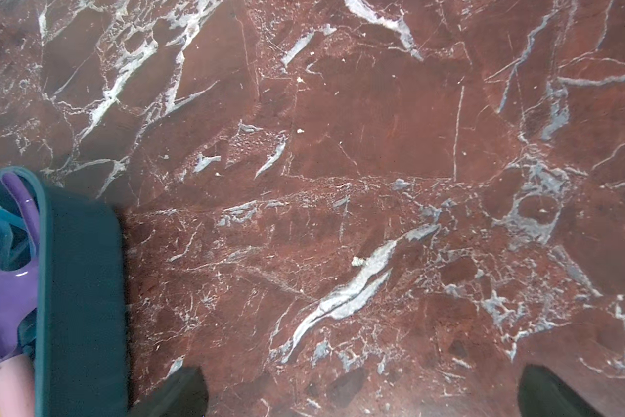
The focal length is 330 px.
To be level with the dark teal plastic storage box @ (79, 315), the gripper must still advance 9.5 cm.
The arm's lateral step to align the jaws with the dark teal plastic storage box is 18.1 cm to the left.
